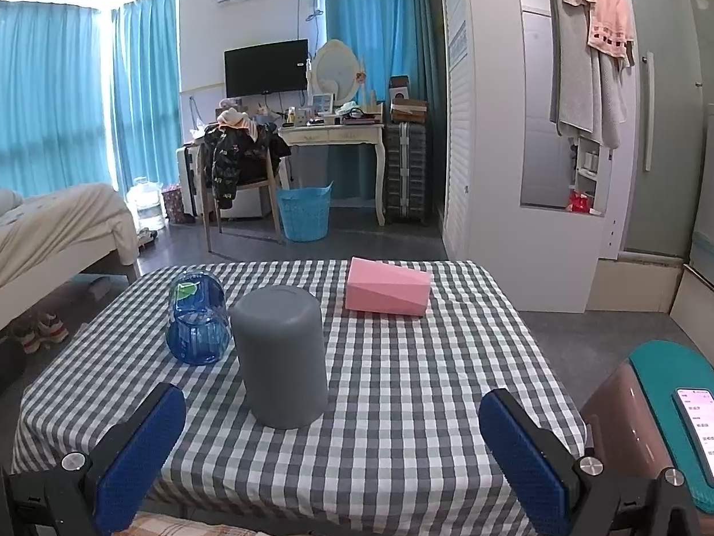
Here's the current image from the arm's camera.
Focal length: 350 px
Input: How wide must the gripper open to fit around the pink box? Answer in a sentence.
Output: That'd be about 2.3 in.
Input: How wide must the gripper open to fit around the grey cup? Answer in a sentence.
Output: That'd be about 2.6 in.
Input: How long is the grey cup in reality? Tell me briefly.
Output: 4.6 in, roughly.
Input: What does the pink box measure lengthwise? Tell me briefly.
Output: close to 3.8 in
Input: Tell me the distance from the camera to the pink box. Tell me briefly.
Output: About 15.7 in.
Input: How far off is the pink box at (387, 292) from the checked tablecloth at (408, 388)? Tell me briefly.
Output: Close to 4.9 in.
Input: The checked tablecloth or the grey cup: which one is nearer the camera? Answer in a sentence.
Output: The grey cup is closest.
